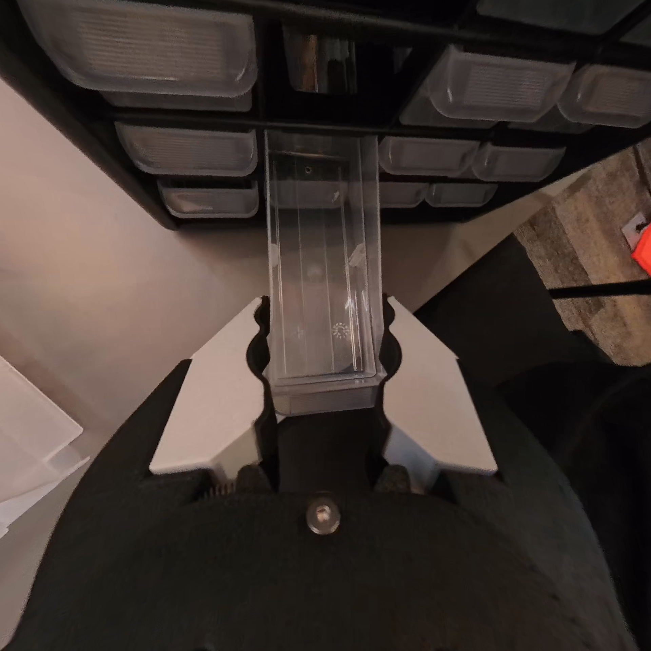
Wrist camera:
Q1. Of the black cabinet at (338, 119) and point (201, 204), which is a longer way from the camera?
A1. point (201, 204)

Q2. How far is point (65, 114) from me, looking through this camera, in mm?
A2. 89

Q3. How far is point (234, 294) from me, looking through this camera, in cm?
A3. 22.3

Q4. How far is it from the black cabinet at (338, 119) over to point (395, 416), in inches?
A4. 5.1

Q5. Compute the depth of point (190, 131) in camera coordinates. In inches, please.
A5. 4.6

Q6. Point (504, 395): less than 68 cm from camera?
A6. Yes.

